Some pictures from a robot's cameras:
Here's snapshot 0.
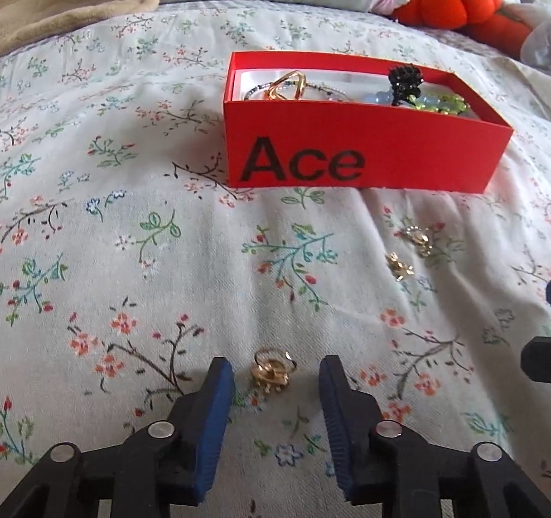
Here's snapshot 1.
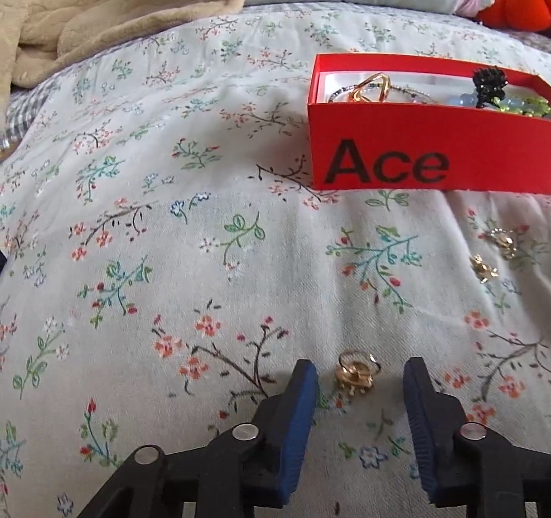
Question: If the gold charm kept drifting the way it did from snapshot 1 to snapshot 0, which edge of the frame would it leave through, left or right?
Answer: left

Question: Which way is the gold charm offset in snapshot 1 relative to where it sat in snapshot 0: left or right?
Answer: right

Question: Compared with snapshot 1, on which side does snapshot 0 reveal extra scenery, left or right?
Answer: right

